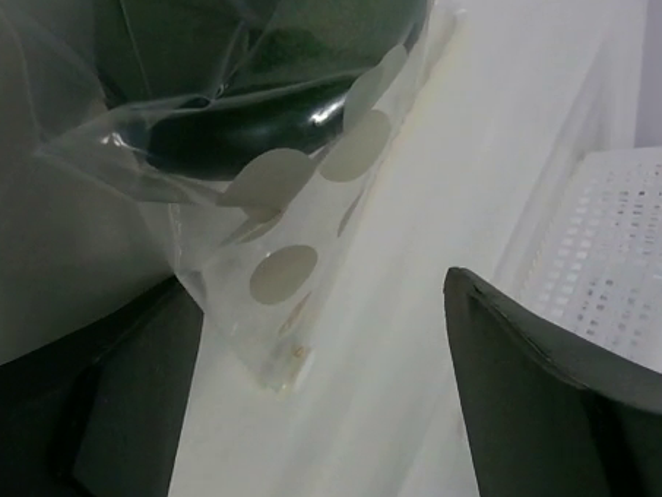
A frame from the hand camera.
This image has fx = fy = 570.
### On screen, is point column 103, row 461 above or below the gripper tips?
Point column 103, row 461 appears below the gripper tips in the image.

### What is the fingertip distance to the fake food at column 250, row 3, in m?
The fake food at column 250, row 3 is 0.086 m away.

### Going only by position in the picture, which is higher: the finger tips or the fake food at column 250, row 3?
The fake food at column 250, row 3 is higher in the picture.

